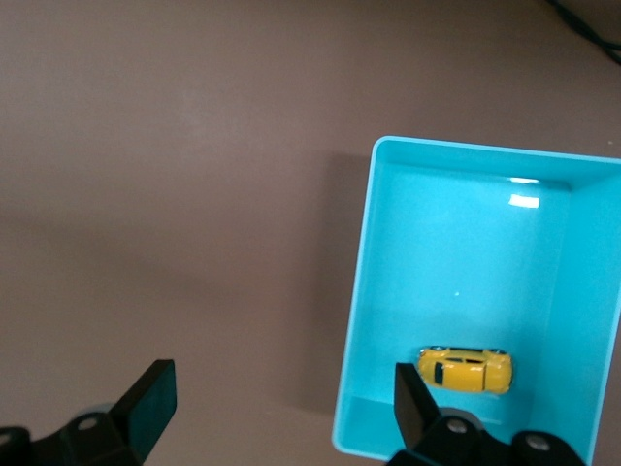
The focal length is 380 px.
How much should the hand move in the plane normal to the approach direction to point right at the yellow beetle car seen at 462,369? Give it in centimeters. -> 18.5 cm right, then 12.5 cm down.
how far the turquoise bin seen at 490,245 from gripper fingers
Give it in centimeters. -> 35.9 cm.
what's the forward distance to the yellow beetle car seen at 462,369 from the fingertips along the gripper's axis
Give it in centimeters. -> 25.0 cm.
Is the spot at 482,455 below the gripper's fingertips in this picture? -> Yes.
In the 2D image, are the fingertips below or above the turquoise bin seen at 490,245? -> Below.
